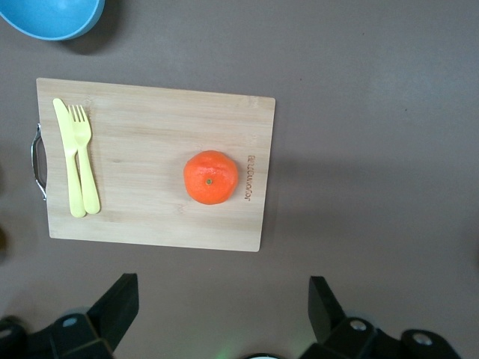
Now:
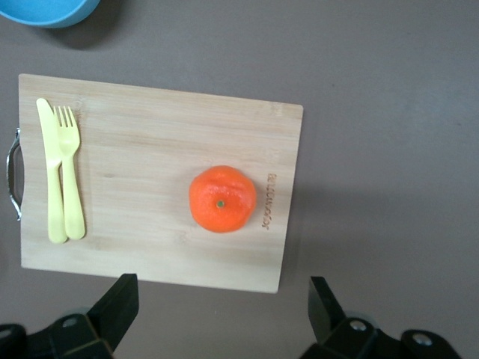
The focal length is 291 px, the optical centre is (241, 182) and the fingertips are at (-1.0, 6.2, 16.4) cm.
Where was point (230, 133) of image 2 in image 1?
[215, 123]
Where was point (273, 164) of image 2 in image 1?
[252, 148]
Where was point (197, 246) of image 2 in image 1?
[192, 216]
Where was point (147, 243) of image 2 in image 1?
[152, 215]
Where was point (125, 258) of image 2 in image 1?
[134, 228]
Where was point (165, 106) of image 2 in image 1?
[160, 102]
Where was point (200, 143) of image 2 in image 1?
[191, 132]
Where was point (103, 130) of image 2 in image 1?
[110, 123]
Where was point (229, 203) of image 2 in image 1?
[215, 181]
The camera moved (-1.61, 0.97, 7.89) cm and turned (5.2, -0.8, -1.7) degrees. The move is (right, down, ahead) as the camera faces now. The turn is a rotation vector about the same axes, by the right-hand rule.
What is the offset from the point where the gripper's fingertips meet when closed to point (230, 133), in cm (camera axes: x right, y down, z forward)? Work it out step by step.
Same point in image 1: (215, 123)
Lens distortion: small
Corrected for the turn = (215, 123) rotated by (-5.2, 0.8, 1.7) degrees = (221, 149)
Disparity in y = 149 - 133 = 16 px
Pixels from centre = 149 - 182 = -33 px
Depth = (focal length * move down - pixels from centre * move ahead) / disparity = (291 * 0.97 - (-33) * 7.89) / 16 = (282.27 - (-260.37)) / 16 = 542.64 / 16 = 33.9 cm
Right of the camera = (x - centre x) * depth / focal length = (230 - 241) * 33.9 / 291 = -1.3 cm
Down from the camera = (y - centre y) * depth / focal length = (133 - 182) * 33.9 / 291 = -5.7 cm
From the fingertips = (right, down, depth) - fingertips = (-1.3, -5.7, 33.9) - (-1.0, 6.2, 16.4) = (-0.3, -11.9, 17.5) cm
Between the fingers? no
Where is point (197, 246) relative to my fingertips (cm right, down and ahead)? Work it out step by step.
Same point in image 1: (192, 216)
Lens distortion: small
Corrected for the turn = (192, 216) rotated by (-5.2, 0.8, 1.7) degrees = (194, 242)
Disparity in y = 242 - 246 = -4 px, too small to triangulate
Depth: about 36.8 cm
Right of the camera = (x - centre x) * depth / focal length = (197 - 241) * 36.8 / 291 = -5.6 cm
Down from the camera = (y - centre y) * depth / focal length = (246 - 182) * 36.8 / 291 = 8.1 cm
From the fingertips = (right, down, depth) - fingertips = (-5.6, 8.1, 36.8) - (-1.0, 6.2, 16.4) = (-4.6, 1.9, 20.4) cm
Between the fingers? no
